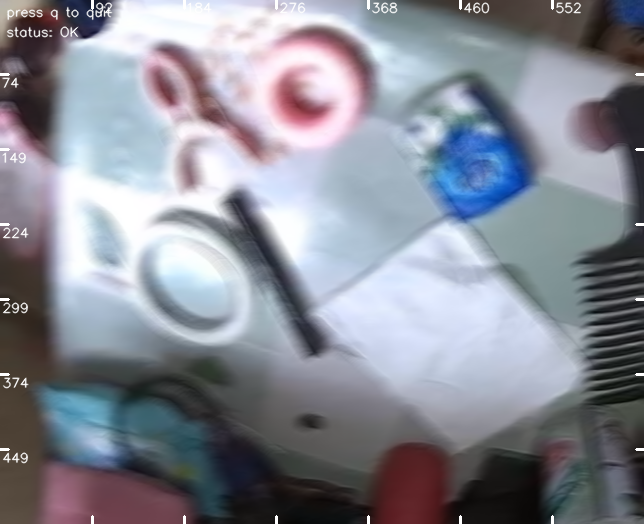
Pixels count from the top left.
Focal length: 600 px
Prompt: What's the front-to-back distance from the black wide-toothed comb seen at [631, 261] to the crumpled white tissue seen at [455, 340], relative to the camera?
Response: 5.8 cm

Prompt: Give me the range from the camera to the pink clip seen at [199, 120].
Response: 36.8 cm

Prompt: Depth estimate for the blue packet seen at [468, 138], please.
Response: 33.2 cm

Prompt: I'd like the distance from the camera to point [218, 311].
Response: 44.8 cm

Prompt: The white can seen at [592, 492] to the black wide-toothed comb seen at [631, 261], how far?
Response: 15.2 cm

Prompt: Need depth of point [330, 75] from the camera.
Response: 33.3 cm

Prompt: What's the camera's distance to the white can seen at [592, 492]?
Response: 34.4 cm

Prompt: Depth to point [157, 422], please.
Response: 46.0 cm

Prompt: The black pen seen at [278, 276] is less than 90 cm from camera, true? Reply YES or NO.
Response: YES

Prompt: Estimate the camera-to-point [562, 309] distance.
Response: 38.5 cm

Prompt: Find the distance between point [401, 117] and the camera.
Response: 34.9 cm

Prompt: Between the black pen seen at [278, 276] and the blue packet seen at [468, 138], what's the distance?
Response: 15.9 cm

